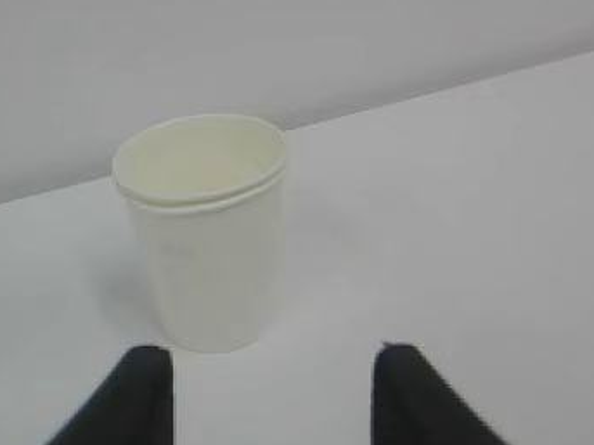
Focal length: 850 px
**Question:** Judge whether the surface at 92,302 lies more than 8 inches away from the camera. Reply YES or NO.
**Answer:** YES.

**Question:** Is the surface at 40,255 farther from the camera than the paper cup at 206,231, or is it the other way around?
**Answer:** The surface at 40,255.

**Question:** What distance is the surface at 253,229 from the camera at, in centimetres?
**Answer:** 34.3 centimetres.

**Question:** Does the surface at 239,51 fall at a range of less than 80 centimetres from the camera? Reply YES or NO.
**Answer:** YES.

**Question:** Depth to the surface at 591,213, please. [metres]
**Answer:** 0.451 metres.

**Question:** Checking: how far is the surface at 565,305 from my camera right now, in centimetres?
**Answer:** 38.8 centimetres.

